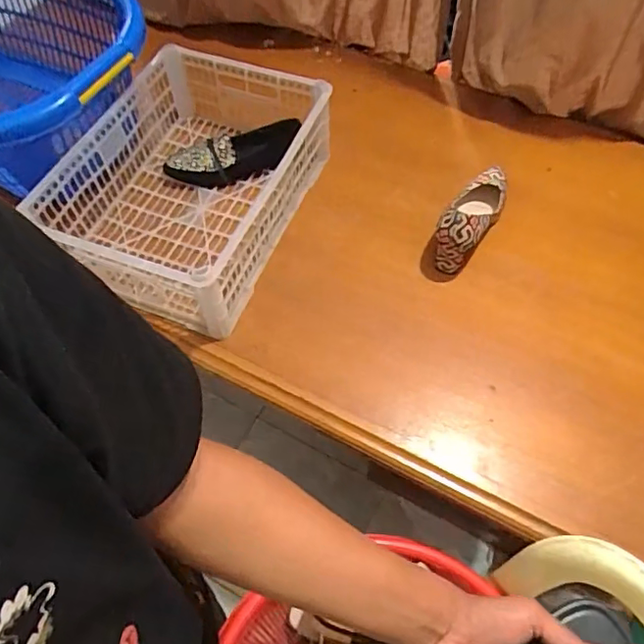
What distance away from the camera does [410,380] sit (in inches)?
30.93

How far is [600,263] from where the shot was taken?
0.904 metres

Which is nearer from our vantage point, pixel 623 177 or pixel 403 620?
pixel 403 620

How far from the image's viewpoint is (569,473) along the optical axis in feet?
2.332

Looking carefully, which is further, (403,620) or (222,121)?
(222,121)

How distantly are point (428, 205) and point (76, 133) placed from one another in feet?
1.934

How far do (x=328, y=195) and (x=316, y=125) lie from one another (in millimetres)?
133

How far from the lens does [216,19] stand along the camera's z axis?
1.222 m

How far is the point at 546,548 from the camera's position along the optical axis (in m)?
0.656

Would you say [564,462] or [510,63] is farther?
[510,63]

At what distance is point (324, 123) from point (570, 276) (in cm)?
47.9

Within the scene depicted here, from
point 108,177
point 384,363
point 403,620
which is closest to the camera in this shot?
point 403,620

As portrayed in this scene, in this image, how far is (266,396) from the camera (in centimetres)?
78.9

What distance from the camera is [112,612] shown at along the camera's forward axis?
312mm

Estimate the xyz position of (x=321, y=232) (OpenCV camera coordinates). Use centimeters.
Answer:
(-0.2, -15.5, 96.5)

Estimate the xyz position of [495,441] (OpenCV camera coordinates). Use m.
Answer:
(0.231, 0.159, 0.741)

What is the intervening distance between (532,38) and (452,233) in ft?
1.237

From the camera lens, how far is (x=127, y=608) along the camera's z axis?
331 millimetres

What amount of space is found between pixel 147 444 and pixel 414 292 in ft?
2.015

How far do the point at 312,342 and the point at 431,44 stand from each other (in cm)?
67.4

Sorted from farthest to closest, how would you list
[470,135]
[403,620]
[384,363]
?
[470,135], [384,363], [403,620]

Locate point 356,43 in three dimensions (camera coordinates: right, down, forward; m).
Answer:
(0.073, -0.595, 1.186)

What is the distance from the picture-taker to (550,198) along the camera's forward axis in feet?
3.151
